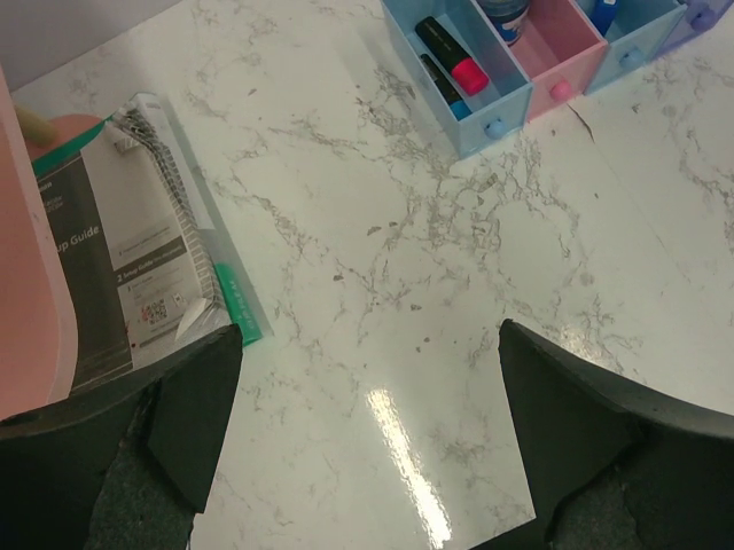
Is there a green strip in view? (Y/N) Y.
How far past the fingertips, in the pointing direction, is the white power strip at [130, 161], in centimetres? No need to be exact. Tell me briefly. I don't see a white power strip.
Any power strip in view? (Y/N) N.
